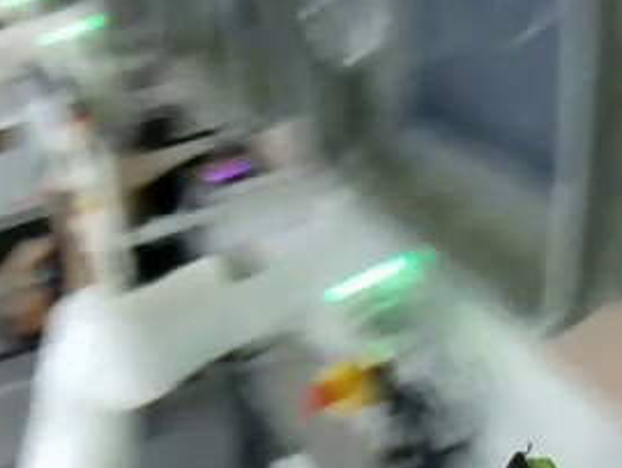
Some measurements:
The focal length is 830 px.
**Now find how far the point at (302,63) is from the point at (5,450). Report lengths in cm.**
399.2 cm

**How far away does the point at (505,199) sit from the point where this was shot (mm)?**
524 mm

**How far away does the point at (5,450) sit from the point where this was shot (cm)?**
405.1 cm

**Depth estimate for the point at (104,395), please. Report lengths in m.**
0.825 m

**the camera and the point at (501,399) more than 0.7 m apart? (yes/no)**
yes

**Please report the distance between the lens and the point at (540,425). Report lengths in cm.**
80.5 cm

